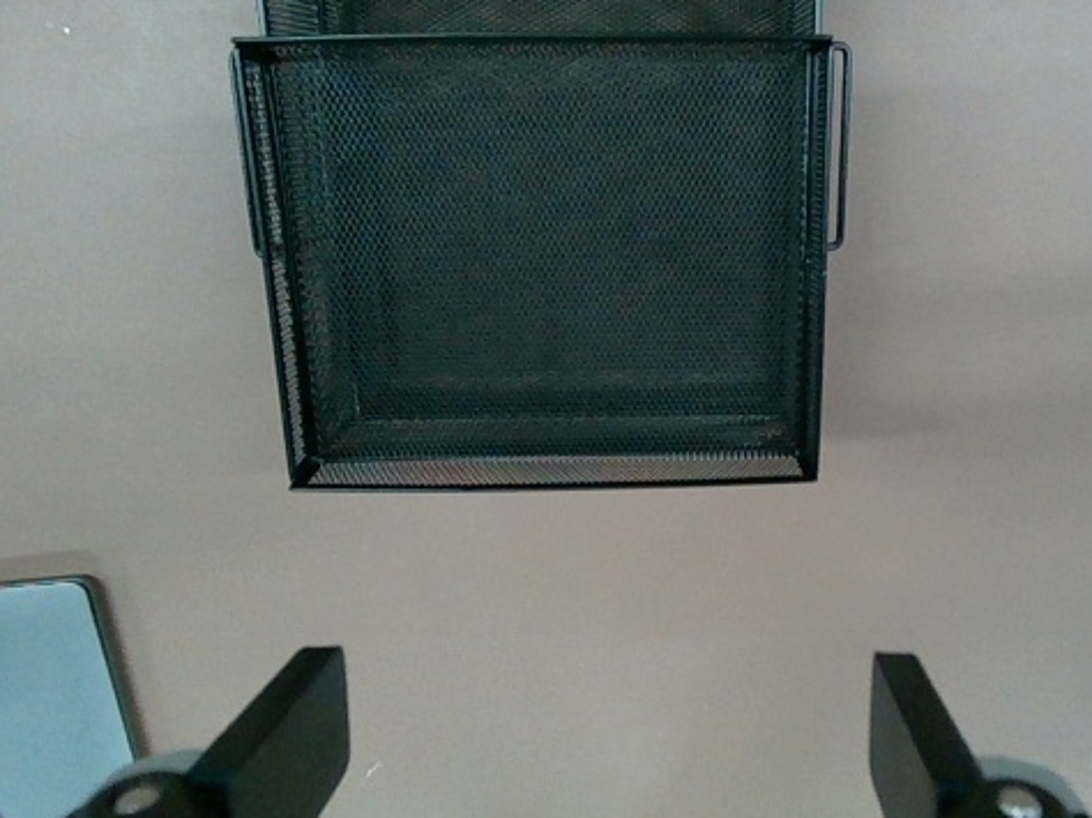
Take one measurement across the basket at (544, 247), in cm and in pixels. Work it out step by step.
True size ≈ 25.7 cm
Opposite edges: (243, 140), (830, 140)
Size in the image = 830 − 243 = 587 px
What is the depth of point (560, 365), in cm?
54.0
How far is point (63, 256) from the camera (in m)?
0.527
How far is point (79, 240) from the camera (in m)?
0.525
